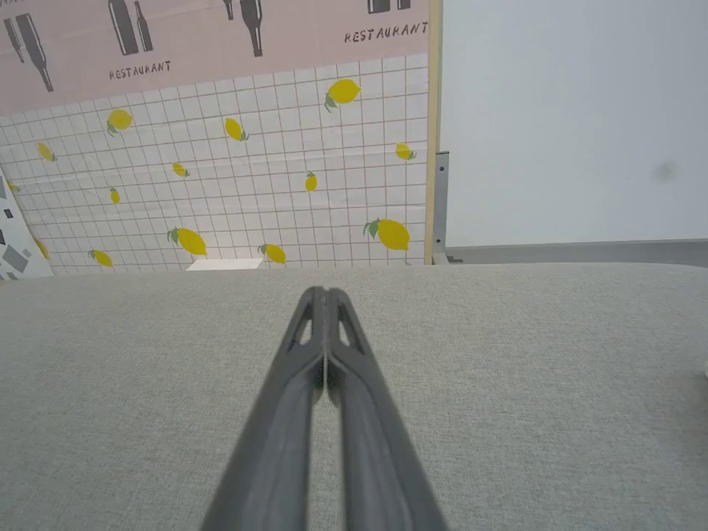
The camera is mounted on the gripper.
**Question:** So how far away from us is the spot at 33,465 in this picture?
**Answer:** Roughly 22.3 centimeters.

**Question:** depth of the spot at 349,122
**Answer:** The depth is 86.3 centimeters.

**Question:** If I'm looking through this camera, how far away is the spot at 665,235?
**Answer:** Approximately 110.8 centimeters.

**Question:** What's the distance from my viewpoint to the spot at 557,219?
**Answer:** About 111.4 centimeters.

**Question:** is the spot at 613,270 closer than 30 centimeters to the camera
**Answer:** no

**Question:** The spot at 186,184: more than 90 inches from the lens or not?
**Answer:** no

